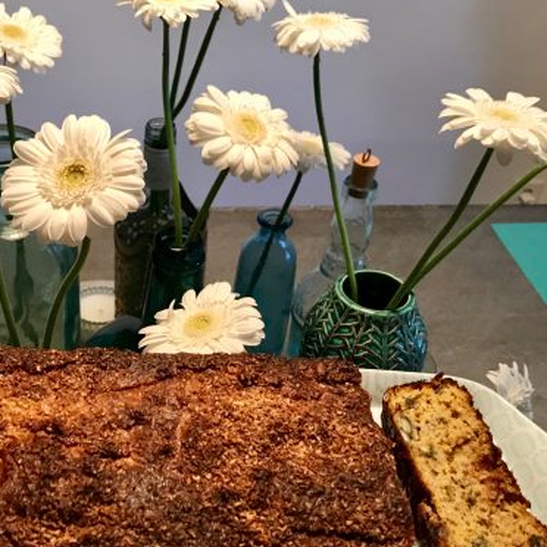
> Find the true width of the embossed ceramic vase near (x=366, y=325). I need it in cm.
Around 6.9 cm
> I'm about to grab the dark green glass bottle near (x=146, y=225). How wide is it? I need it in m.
Around 0.055 m
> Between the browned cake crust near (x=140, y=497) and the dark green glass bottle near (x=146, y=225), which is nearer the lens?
The browned cake crust
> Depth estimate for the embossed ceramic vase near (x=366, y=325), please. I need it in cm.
Around 72.4 cm
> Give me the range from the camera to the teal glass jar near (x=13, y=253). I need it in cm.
Around 76.4 cm
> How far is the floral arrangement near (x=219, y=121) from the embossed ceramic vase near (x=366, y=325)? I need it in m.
Around 0.163 m
